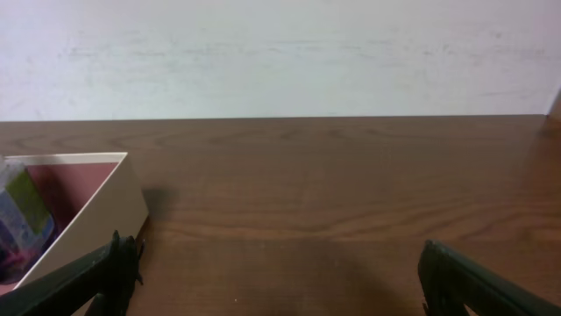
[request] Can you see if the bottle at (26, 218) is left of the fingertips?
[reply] Yes.
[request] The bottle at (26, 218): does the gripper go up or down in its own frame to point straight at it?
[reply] Shift down.
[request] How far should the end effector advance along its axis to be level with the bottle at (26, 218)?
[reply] 156 mm or so.
